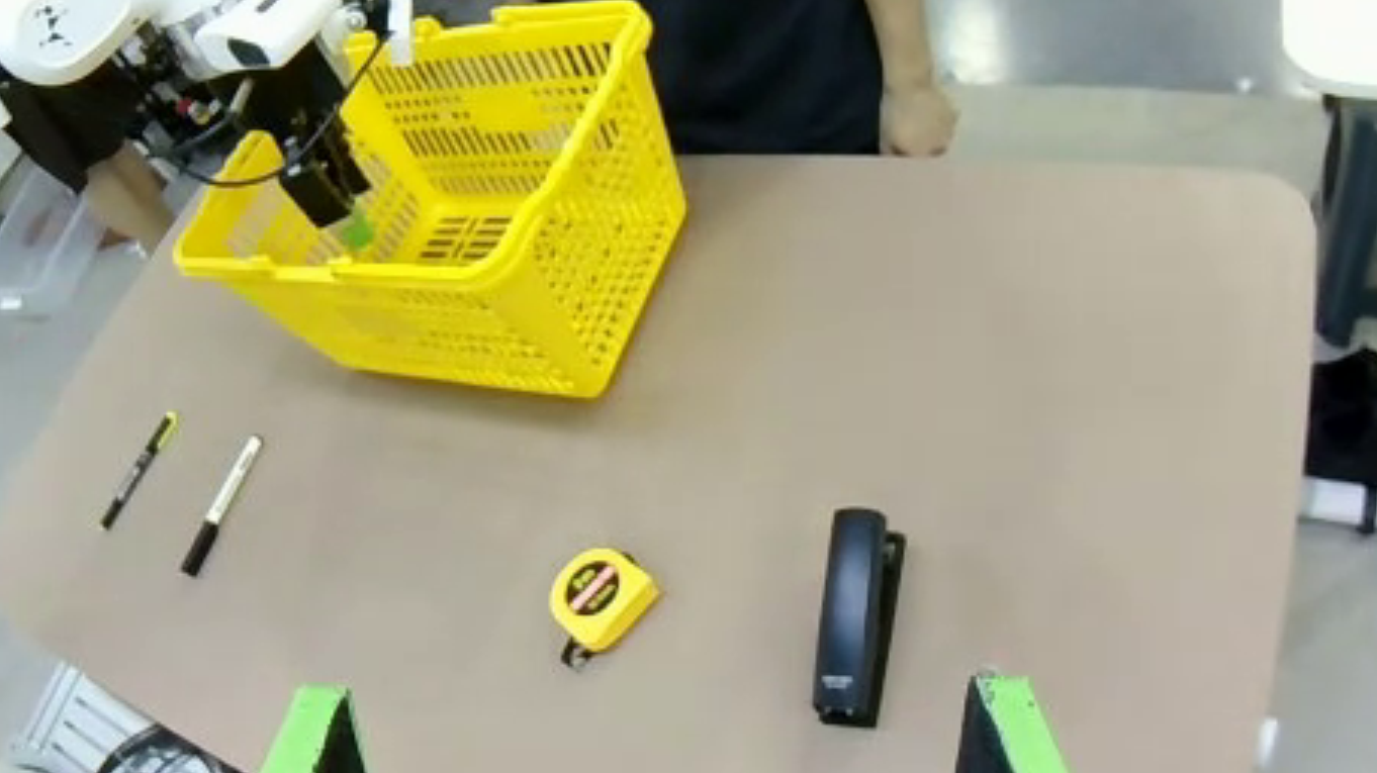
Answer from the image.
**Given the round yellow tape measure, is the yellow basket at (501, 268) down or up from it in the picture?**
Up

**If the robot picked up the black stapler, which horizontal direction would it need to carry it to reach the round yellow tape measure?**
Left

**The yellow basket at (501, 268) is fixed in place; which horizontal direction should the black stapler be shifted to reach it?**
Left

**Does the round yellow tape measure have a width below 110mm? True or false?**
True

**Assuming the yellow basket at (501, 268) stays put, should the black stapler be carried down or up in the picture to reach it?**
Up

